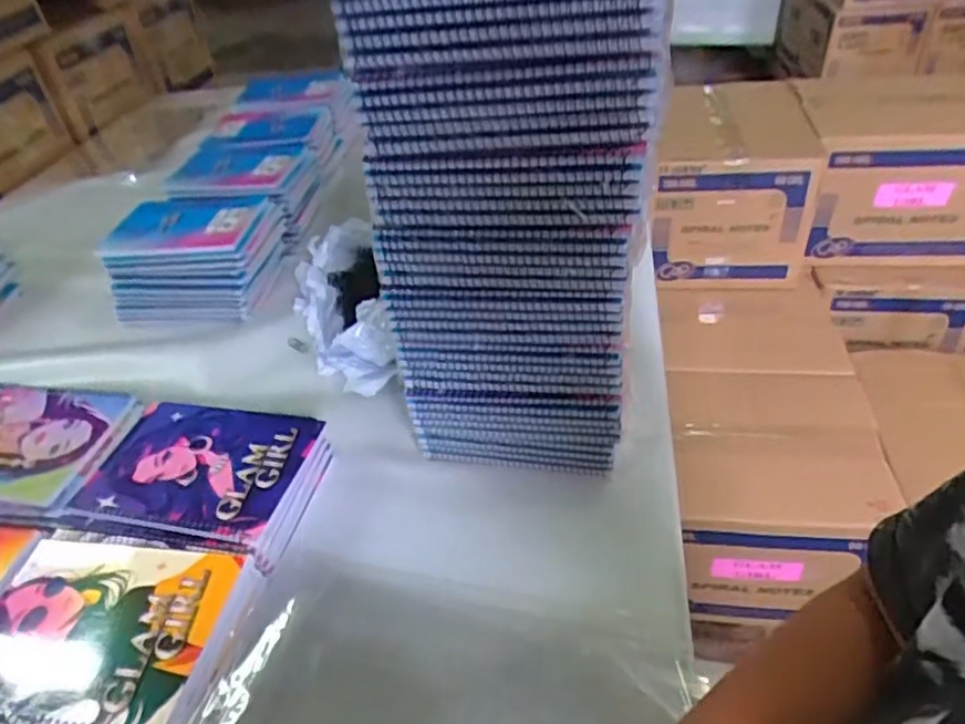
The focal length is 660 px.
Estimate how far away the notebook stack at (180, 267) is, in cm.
96.2
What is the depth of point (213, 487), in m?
0.61
